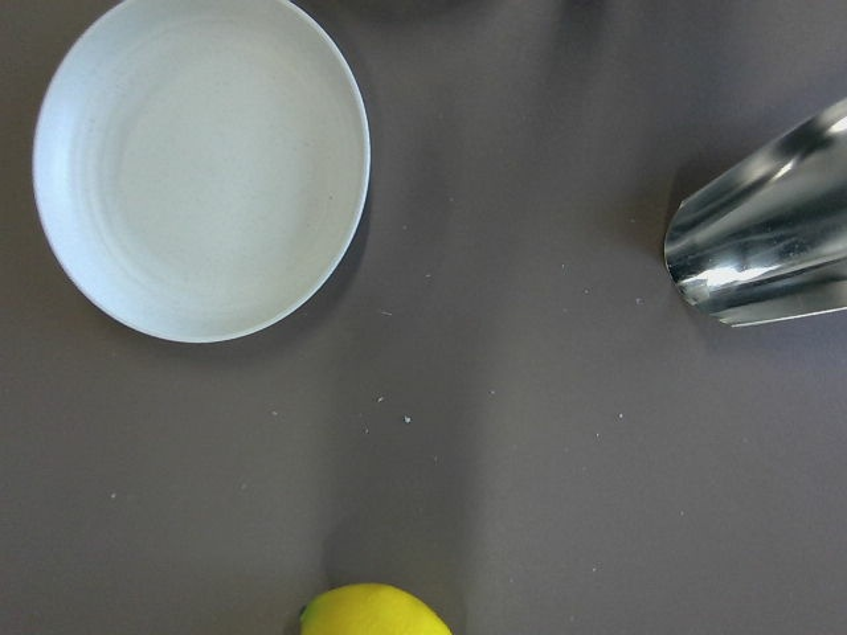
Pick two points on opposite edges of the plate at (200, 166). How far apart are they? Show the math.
True size ≈ 20.4 cm
Opposite edges: (33, 171), (368, 171)
Apparent size = 368 − 33 = 335 px
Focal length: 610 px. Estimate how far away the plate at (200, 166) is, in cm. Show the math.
Depth = focal length × true size / apparent size = 610 × 20.4 / 335 = 37.1 cm
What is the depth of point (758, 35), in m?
0.319
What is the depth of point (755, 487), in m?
0.330
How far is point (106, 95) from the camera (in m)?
0.368
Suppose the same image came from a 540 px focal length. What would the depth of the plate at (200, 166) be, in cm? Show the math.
Depth = focal length × true size / apparent size = 540 × 20.4 / 335 = 32.9 cm
